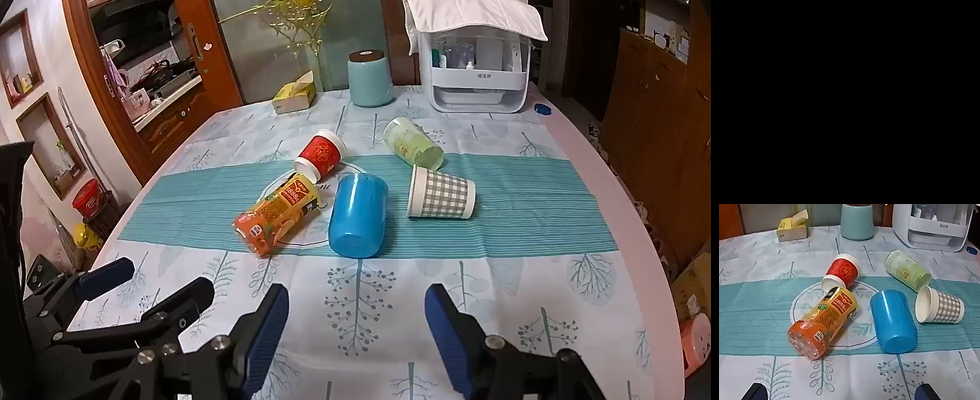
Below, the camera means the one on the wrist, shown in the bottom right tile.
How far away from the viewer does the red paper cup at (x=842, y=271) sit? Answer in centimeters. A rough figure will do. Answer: 39 centimetres.
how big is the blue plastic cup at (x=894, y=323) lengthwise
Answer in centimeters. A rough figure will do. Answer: 11 centimetres.
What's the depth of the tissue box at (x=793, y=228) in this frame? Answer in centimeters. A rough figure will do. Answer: 60 centimetres.
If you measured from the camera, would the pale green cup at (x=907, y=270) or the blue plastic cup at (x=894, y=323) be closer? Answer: The blue plastic cup.
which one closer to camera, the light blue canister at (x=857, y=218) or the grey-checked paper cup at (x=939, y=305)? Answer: The grey-checked paper cup.
